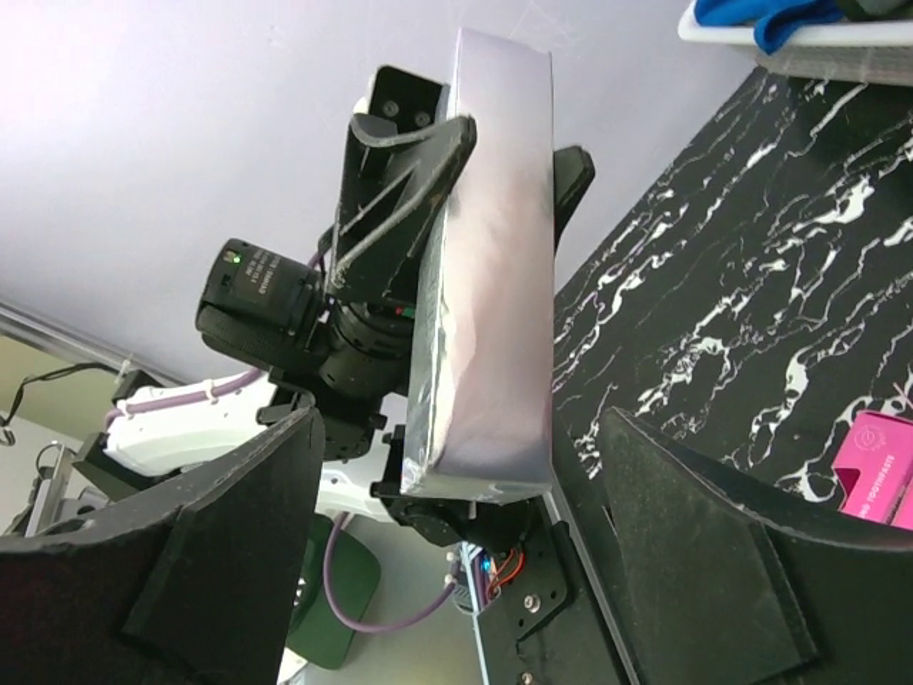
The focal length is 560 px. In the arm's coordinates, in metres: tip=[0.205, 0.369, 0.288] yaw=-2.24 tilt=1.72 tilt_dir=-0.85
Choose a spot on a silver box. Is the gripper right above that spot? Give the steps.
Silver box: at (480, 388)
Where the gripper would land: (508, 452)
Offset right in the image ~ 0.004 m
Offset up in the image ~ 0.015 m
Image right, in the arm's axes = (cos(yaw), sin(yaw)) = (cos(-2.24), sin(-2.24)) = (-0.620, -0.784)
Image up, in the arm's axes = (-sin(yaw), cos(yaw)) = (0.784, -0.620)
Move = offset right * image right + offset up * image up = 0.004 * (-0.620, -0.784) + 0.015 * (0.784, -0.620) = (0.009, -0.012) m
New position = tip + move = (0.205, 0.369) + (0.009, -0.012) = (0.214, 0.357) m
Length of the move = sqrt(0.009**2 + (-0.012)**2) = 0.015 m
Lined up (within 0.02 m)? 0.015 < 0.02, so yes
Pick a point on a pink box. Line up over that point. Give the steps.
Pink box: at (873, 464)
Where the gripper would land: (508, 452)
Offset right in the image ~ 0.049 m
Offset up in the image ~ 0.078 m (as if seen from straight overhead; perspective puts the point's pixel below the landing spot)
Image right, in the arm's axes = (cos(yaw), sin(yaw)) = (cos(-2.24), sin(-2.24)) = (-0.620, -0.784)
Image up, in the arm's axes = (-sin(yaw), cos(yaw)) = (0.784, -0.620)
Move = offset right * image right + offset up * image up = 0.049 * (-0.620, -0.784) + 0.078 * (0.784, -0.620) = (0.031, -0.087) m
New position = tip + move = (0.205, 0.369) + (0.031, -0.087) = (0.236, 0.282) m
Length of the move = sqrt(0.031**2 + (-0.087)**2) = 0.092 m
Lined up already (within 0.02 m)? 0.092 >= 0.02, so no
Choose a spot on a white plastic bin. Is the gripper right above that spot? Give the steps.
White plastic bin: at (879, 63)
Where the gripper would land: (508, 452)
Offset right in the image ~ 0.215 m
Offset up in the image ~ 0.328 m
Image right, in the arm's axes = (cos(yaw), sin(yaw)) = (cos(-2.24), sin(-2.24)) = (-0.620, -0.784)
Image up, in the arm's axes = (-sin(yaw), cos(yaw)) = (0.784, -0.620)
Move = offset right * image right + offset up * image up = 0.215 * (-0.620, -0.784) + 0.328 * (0.784, -0.620) = (0.124, -0.372) m
New position = tip + move = (0.205, 0.369) + (0.124, -0.372) = (0.329, -0.003) m
Length of the move = sqrt(0.124**2 + (-0.372)**2) = 0.392 m
Lined up (within 0.02 m)? 0.392 >= 0.02, so no
